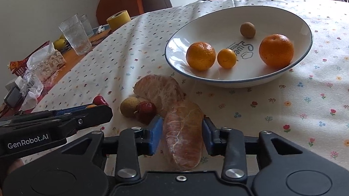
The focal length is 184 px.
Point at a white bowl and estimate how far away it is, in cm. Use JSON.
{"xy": [212, 25], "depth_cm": 31.4}
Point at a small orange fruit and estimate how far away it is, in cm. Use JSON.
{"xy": [227, 57], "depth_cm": 22.3}
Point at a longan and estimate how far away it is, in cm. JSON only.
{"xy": [247, 29], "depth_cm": 26.8}
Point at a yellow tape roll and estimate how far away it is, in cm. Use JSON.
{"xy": [118, 19], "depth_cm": 57.4}
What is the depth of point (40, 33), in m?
1.00
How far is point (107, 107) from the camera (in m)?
0.17
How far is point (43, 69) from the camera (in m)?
0.46
